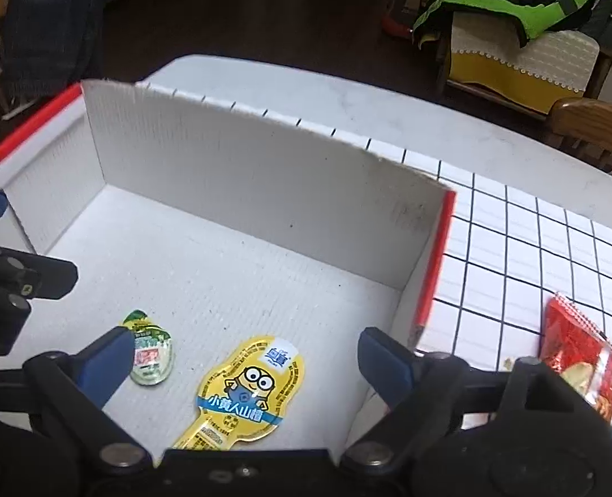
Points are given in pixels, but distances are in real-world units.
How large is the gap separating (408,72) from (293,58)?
0.584 m

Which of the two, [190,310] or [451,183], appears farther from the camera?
[451,183]

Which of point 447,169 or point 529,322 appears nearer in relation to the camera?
point 529,322

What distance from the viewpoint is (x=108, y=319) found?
271 mm

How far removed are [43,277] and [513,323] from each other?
31.9cm

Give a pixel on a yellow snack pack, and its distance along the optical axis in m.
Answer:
(251, 393), 0.242 m

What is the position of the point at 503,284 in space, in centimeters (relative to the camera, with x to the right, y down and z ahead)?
(16.8, 3.1, 32.9)

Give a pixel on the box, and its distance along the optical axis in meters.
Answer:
(257,184), 0.289 meters

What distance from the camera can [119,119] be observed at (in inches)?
11.37

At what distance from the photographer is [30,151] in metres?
0.243

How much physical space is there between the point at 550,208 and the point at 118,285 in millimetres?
420

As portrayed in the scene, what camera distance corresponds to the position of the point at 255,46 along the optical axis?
2022 millimetres

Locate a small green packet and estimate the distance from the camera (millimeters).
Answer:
[150, 351], 246 millimeters

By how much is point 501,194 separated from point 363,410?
0.278 metres

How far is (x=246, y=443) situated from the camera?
0.759 ft

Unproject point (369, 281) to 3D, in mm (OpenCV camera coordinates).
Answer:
(47, 24, 313)

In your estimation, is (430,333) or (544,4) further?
(544,4)

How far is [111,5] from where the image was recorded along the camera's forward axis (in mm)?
2351

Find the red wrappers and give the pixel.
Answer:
(582, 357)

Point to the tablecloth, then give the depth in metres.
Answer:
[568, 258], 0.356 metres

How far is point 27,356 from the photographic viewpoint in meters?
0.242

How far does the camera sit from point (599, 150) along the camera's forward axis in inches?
23.37
